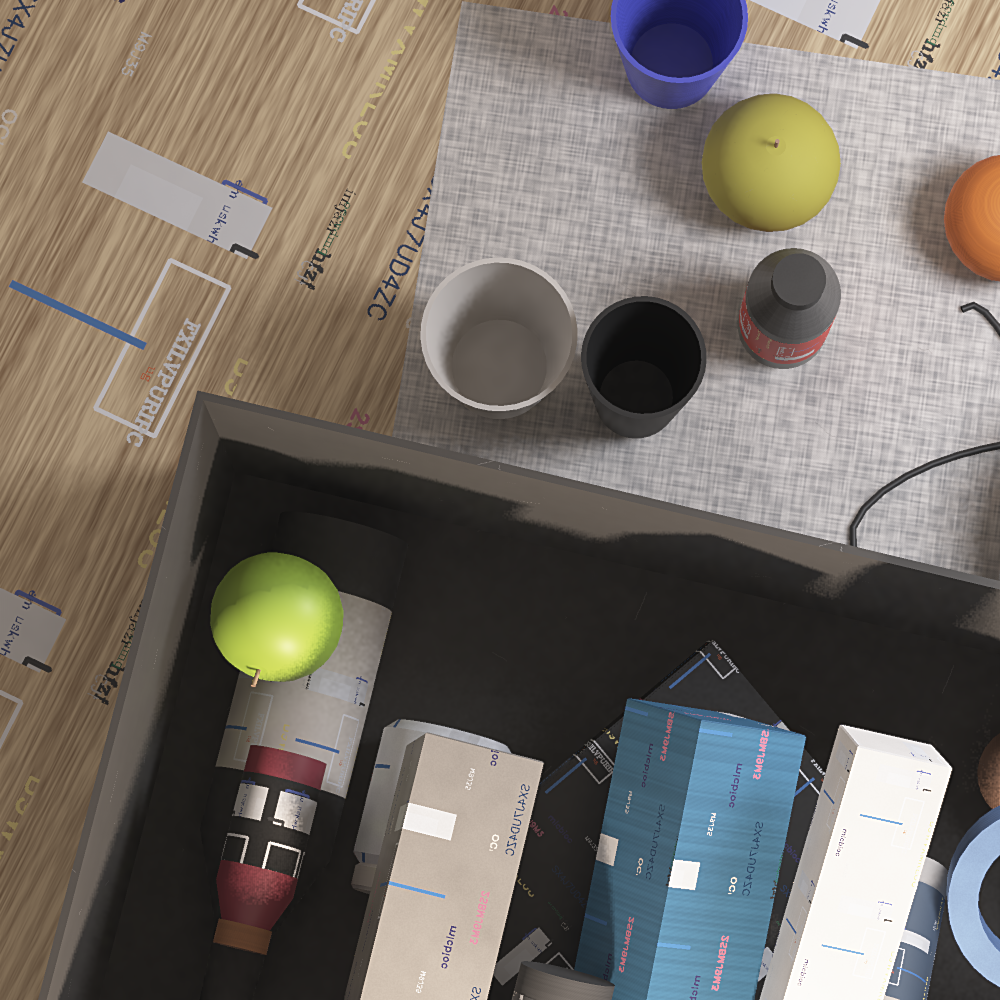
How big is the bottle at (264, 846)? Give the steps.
True size ≈ 10.9 cm
Edges: (239, 948), (288, 752)
Size in pixels = sqrt((288 - 239)^2 + (948 - 752)^2) = 202 px
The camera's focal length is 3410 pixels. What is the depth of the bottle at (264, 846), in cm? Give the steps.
Depth = focal length * true size / size in pixels = 3410 * 10.9 / 202 = 184.0 cm
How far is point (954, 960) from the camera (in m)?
1.962
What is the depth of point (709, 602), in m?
1.997
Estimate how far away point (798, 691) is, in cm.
198.8
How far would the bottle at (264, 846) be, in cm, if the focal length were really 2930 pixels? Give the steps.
Depth = focal length * true size / size in pixels = 2930 * 10.9 / 202 = 158.1 cm
